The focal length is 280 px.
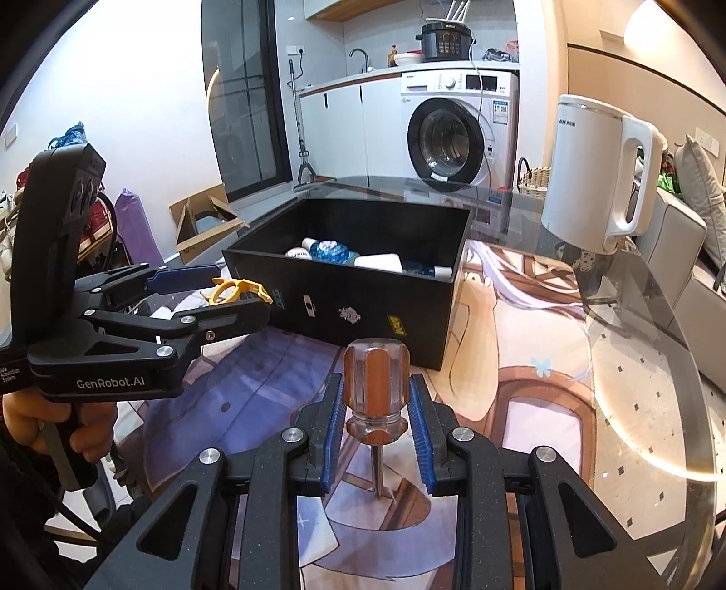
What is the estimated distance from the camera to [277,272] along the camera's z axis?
18.2cm

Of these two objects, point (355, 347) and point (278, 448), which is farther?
point (355, 347)

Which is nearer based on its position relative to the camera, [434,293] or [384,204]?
[434,293]

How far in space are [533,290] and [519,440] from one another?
16.3 centimetres

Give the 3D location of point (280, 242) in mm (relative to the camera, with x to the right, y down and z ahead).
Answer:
(-93, -70, 253)

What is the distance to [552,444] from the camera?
0.438ft

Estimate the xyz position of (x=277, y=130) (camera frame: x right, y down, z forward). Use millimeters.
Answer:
(-825, -1540, 1850)

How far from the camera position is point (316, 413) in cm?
9.1

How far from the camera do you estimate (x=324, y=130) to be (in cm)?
178.4

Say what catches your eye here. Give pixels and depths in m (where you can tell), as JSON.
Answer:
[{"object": "glass table", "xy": [635, 409]}, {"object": "steel shaft", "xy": [375, 472]}, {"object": "screwdriver", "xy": [375, 386], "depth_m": 0.107}]

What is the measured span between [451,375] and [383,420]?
9.2 centimetres

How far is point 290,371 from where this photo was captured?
0.638ft

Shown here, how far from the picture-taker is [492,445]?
0.07m

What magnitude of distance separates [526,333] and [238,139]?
7.785ft

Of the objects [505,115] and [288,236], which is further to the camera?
[505,115]

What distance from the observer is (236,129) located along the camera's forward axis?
5.320ft

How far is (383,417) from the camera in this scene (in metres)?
0.10

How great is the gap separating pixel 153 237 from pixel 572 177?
1603 millimetres
